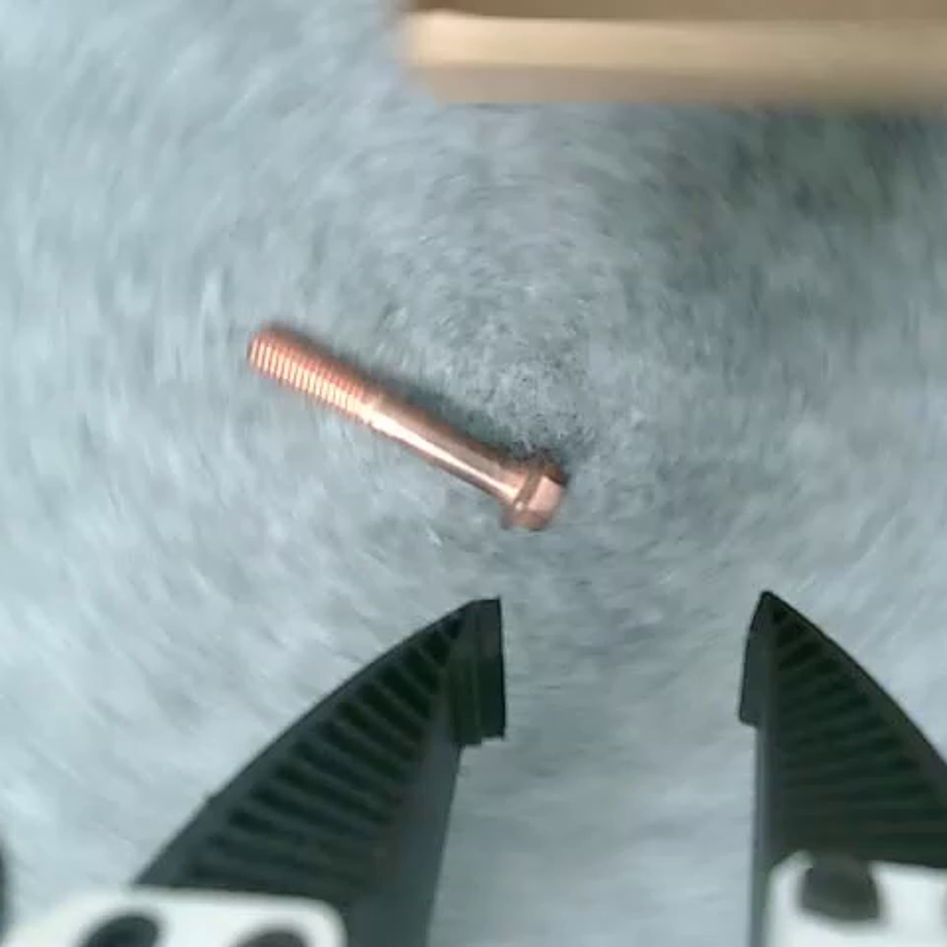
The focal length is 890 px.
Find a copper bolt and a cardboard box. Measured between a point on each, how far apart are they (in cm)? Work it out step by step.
Copper bolt: at (527, 488), depth ≈ 20.6 cm
Cardboard box: at (484, 50), depth ≈ 12.2 cm
Difference in the image plane ≈ 6.1 cm
Depth difference = 20.6 − 12.2 = 8.4 cm
Total distance = √(difference in the image plane² + depth difference²) = √(6.1² + 8.4²) = 10.4 cm
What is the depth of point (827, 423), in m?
0.213
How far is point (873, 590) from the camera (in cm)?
22.9
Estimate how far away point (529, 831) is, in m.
0.245
